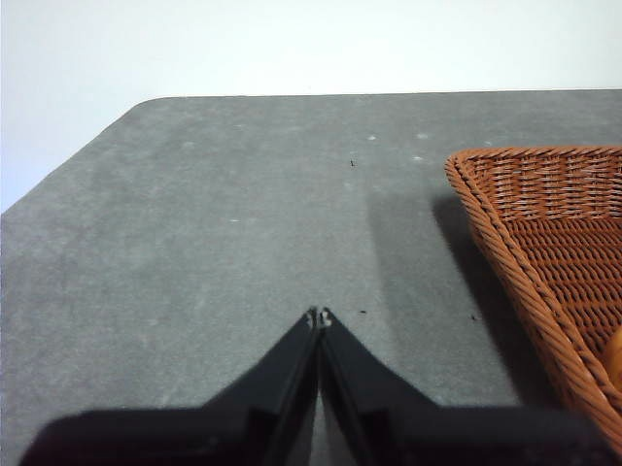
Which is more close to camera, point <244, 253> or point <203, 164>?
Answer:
point <244, 253>
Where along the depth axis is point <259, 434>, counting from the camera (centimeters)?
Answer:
6.0 centimetres
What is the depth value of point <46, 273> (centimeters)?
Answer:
34.2 centimetres
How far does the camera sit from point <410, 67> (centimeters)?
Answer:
70.8 centimetres
